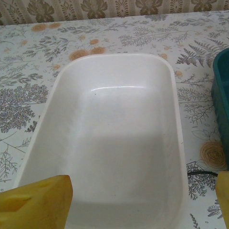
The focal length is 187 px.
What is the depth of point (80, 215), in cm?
21.0
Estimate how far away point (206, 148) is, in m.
0.25
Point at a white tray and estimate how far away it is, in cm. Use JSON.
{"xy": [178, 124], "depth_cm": 20.0}
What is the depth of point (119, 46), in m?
0.40
